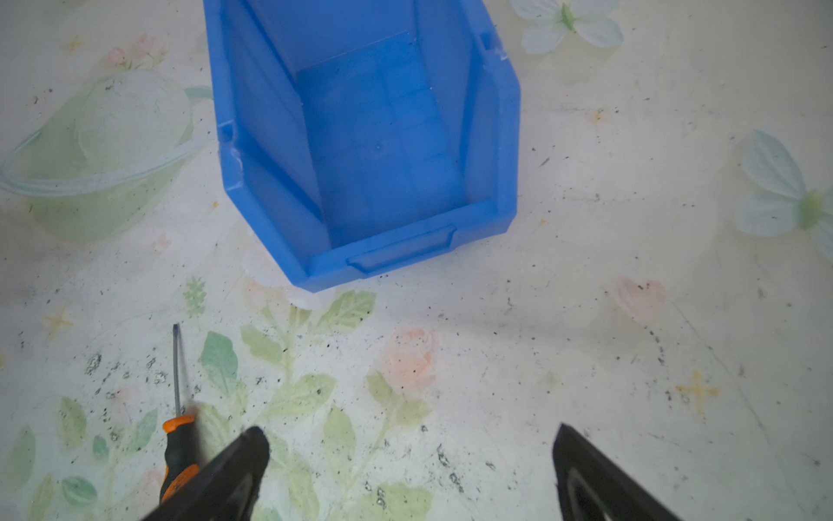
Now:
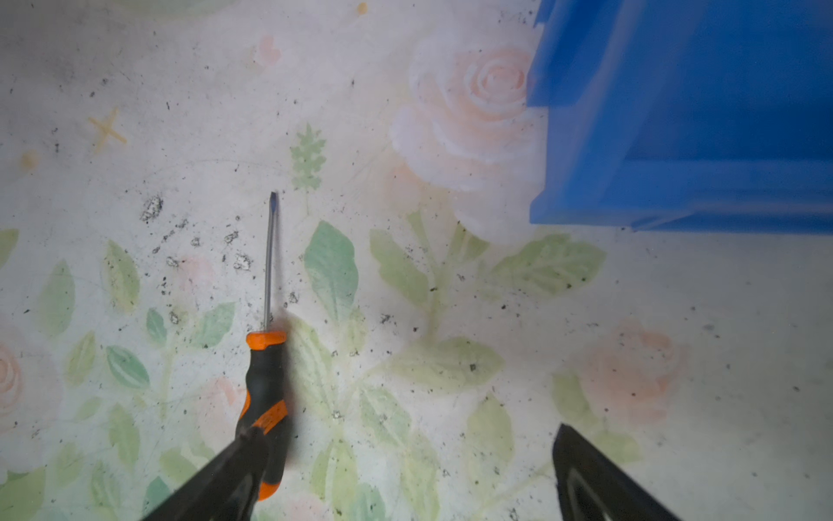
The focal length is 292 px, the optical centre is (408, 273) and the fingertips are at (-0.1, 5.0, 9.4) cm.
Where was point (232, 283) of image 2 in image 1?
[154, 394]
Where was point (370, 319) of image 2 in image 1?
[249, 385]
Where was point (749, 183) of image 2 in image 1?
[369, 247]
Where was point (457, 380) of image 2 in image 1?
[311, 404]
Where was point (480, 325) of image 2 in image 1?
[317, 362]
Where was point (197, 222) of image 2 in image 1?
[126, 361]
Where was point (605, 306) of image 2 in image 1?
[384, 323]
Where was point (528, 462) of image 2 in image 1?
[367, 443]
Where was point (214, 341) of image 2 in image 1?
[145, 442]
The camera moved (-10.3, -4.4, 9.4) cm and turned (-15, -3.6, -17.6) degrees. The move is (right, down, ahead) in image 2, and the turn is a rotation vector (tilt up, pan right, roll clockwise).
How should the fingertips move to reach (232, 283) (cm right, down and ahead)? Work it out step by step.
Match in image 1: (154, 394)
Lens distortion: small
Without the rotation = (154, 394) rotated by (15, 3.6, 17.6) degrees = (181, 238)
Disparity in x = 181 − 232 = -51 px
Pixels from centre = 181 − 408 = -227 px
Depth = (focal length × move right − pixels from centre × move ahead) / disparity = (292 × (-10.3) − (-227) × 9.4) / (-51) = (-3007.6 − (-2133.8)) / (-51) = -873.8 / (-51) = 17.1 cm
Right of the camera = (x − centre x) × depth / focal length = (232 − 408) × 17.1 / 292 = -10.3 cm
Down from the camera = (y − centre y) × depth / focal length = (283 − 273) × 17.1 / 292 = 0.6 cm
Offset = (right, down, depth) − fingertips = (-10.3, 0.6, 17.1) − (-0.1, 5.0, 9.4) = (-10.2, -4.4, 7.7) cm
Between the fingers? no
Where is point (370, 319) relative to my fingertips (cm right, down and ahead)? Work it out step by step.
Match in image 1: (249, 385)
Lens distortion: small
Without the rotation = (249, 385) rotated by (15, 3.6, 17.6) degrees = (265, 257)
Disparity in x = 265 − 370 = -105 px
Pixels from centre = 265 − 408 = -143 px
Depth = (focal length × move right − pixels from centre × move ahead) / disparity = (292 × (-10.3) − (-143) × 9.4) / (-105) = (-3007.6 − (-1344.2)) / (-105) = -1663.4 / (-105) = 15.8 cm
Right of the camera ≈ -2.1 cm
Down from the camera ≈ 2.3 cm
Offset = (right, down, depth) − fingertips = (-2.1, 2.3, 15.8) − (-0.1, 5.0, 9.4) = (-2.0, -2.7, 6.4) cm
Between the fingers? no
